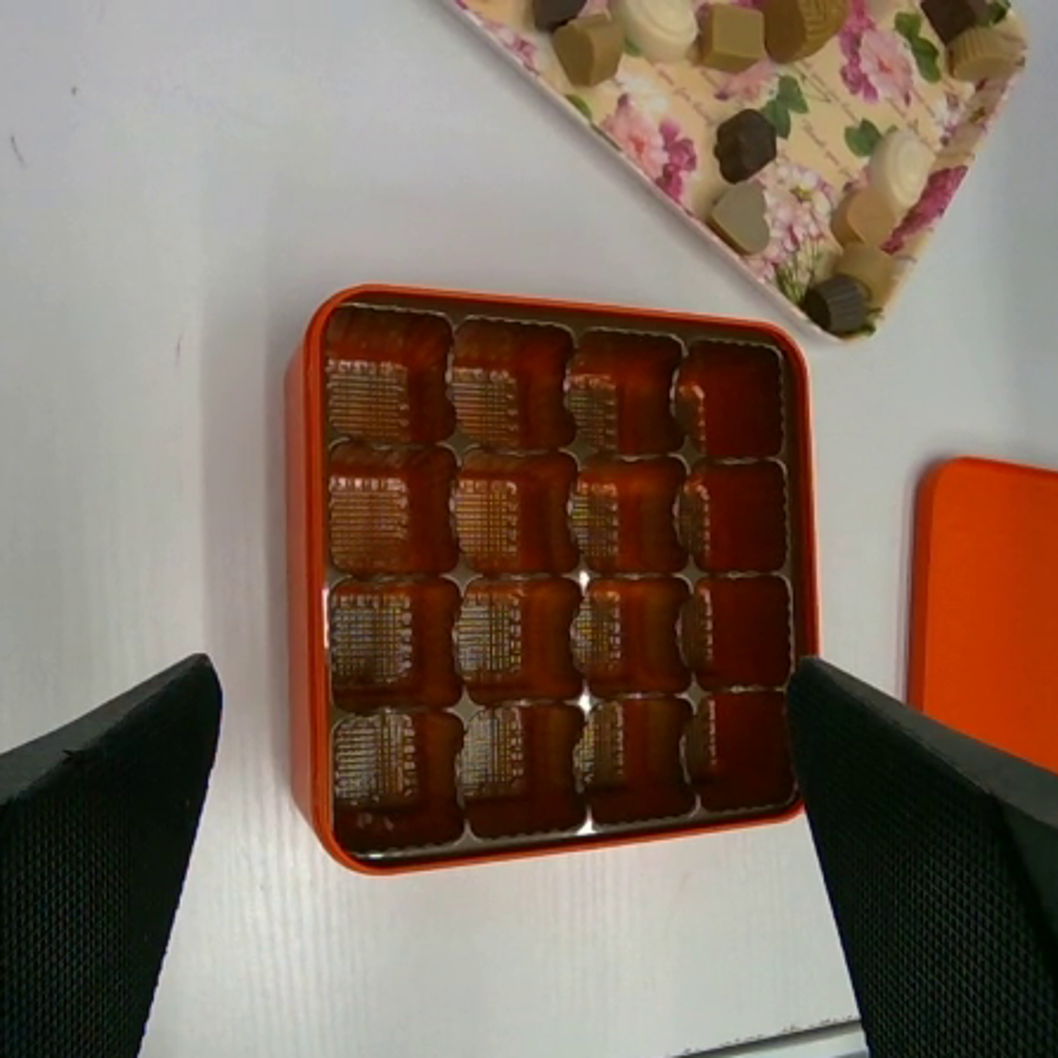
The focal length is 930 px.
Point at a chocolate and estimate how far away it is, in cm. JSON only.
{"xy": [746, 143], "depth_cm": 37.9}
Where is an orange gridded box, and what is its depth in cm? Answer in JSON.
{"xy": [311, 571], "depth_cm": 27.8}
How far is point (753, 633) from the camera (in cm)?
35.1
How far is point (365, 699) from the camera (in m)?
0.318
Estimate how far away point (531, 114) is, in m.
0.364
